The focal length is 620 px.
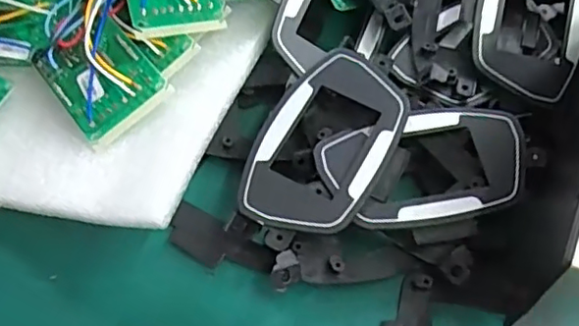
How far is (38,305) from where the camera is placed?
0.285 meters

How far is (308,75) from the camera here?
32.1cm

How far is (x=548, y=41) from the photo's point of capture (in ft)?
1.147

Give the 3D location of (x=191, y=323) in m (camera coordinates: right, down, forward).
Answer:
(-0.045, 0.074, 0.283)

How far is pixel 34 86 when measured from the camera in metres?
0.332

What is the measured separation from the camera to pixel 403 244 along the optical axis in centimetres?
29.0

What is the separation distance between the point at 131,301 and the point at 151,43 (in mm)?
134

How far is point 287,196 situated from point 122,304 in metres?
0.092

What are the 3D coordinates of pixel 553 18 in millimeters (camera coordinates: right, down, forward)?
(155, -85, 361)

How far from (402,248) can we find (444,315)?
0.035m

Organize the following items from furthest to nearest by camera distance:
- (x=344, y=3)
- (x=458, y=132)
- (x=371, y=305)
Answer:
(x=344, y=3), (x=458, y=132), (x=371, y=305)

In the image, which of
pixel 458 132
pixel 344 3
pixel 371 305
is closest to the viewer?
pixel 371 305

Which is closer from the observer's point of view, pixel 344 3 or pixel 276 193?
pixel 276 193

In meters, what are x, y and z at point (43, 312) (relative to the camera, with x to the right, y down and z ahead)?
(-0.113, 0.069, 0.283)

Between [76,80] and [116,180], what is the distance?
70 mm

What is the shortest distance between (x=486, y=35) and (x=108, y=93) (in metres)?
0.203

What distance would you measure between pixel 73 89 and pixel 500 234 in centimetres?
22.9

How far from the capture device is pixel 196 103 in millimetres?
308

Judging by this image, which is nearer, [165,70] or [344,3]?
[165,70]

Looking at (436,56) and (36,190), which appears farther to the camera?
(436,56)

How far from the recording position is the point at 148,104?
1.019 feet

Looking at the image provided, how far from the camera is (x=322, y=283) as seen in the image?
285 millimetres

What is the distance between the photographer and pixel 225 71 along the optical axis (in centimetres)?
32.2
